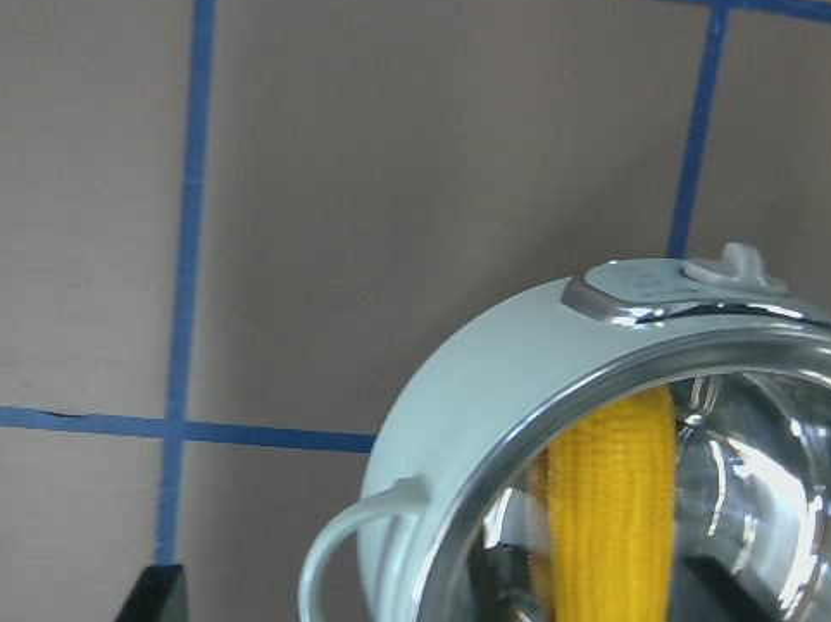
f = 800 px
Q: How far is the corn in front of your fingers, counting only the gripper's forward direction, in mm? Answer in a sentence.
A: That'd be 152 millimetres.
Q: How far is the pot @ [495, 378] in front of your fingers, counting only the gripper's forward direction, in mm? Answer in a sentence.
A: That'd be 118 millimetres.
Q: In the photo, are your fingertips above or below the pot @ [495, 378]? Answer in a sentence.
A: In the photo, the fingertips are below the pot @ [495, 378].
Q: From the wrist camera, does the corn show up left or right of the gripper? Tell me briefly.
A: My answer: right.
